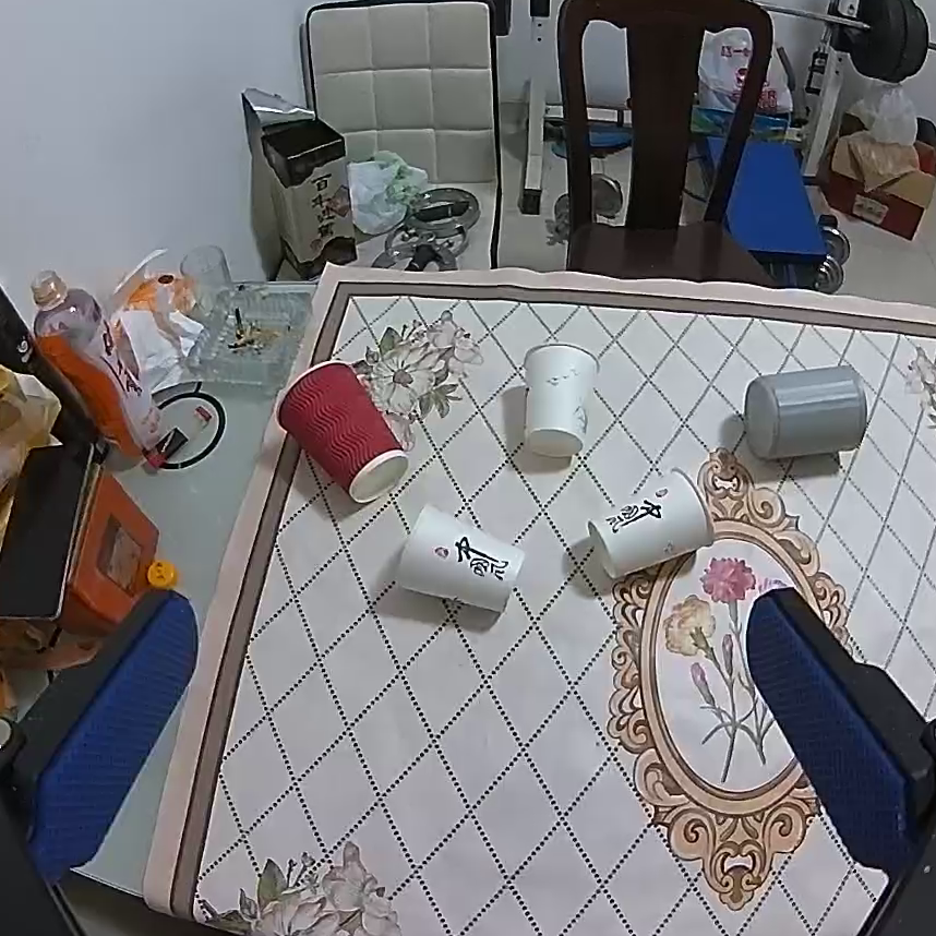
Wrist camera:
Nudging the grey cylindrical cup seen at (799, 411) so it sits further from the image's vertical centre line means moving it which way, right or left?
right
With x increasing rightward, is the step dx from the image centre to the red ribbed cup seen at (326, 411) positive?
no
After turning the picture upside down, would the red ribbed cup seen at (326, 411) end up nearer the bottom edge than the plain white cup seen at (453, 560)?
yes
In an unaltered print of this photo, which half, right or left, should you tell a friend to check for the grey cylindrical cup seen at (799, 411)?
right
